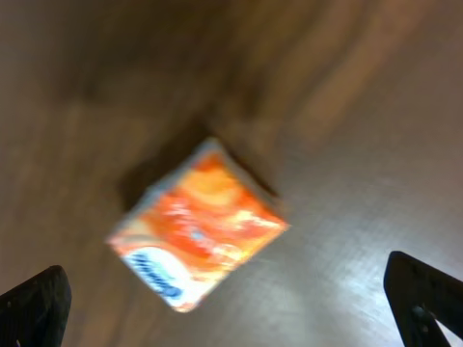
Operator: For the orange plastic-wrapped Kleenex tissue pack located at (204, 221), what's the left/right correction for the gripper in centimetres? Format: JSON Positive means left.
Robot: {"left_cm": 0.7}
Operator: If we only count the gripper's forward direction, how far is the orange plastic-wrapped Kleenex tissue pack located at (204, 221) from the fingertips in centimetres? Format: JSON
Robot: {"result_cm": 5.0}
